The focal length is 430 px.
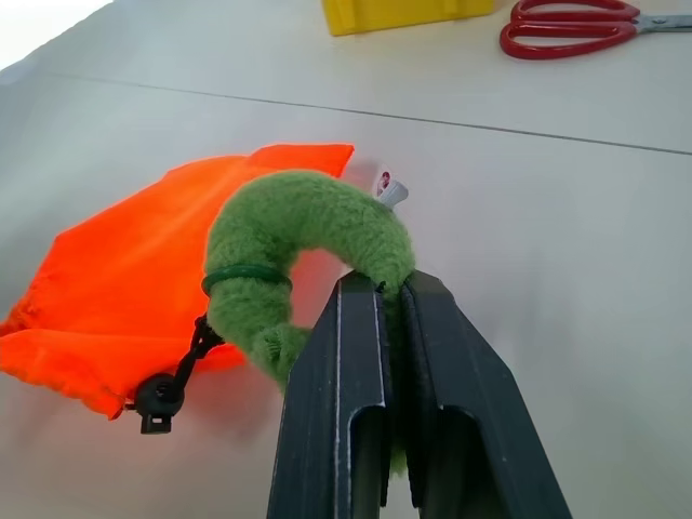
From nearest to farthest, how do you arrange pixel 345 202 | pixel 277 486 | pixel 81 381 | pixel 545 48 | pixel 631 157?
1. pixel 277 486
2. pixel 345 202
3. pixel 81 381
4. pixel 631 157
5. pixel 545 48

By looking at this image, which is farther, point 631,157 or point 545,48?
point 545,48

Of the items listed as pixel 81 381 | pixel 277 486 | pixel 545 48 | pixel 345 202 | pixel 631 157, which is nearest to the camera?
pixel 277 486

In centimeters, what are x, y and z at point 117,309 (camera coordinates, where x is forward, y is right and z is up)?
(20.2, -10.7, -2.4)

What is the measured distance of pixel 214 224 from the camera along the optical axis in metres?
0.11

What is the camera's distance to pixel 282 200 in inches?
3.87

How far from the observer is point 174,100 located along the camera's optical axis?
40.0 cm

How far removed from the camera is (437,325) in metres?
0.07

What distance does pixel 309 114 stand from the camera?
0.33 m

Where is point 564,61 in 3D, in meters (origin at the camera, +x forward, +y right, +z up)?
(0.298, 0.157, 0.140)

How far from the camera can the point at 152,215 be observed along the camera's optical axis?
0.24 m

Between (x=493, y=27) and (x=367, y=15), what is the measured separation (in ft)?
0.36

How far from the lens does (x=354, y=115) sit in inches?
12.51

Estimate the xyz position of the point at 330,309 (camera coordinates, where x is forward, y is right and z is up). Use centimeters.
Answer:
(8.1, -0.2, -1.0)

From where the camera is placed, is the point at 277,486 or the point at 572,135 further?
the point at 572,135

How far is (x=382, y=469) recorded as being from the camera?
0.204 ft

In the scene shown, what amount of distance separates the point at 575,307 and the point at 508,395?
140mm

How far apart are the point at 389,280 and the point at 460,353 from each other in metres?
0.02

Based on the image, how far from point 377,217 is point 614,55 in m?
0.30

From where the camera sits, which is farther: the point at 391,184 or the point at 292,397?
the point at 391,184

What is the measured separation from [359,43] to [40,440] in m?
0.37

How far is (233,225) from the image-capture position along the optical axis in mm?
103

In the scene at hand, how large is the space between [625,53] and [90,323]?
0.36 m
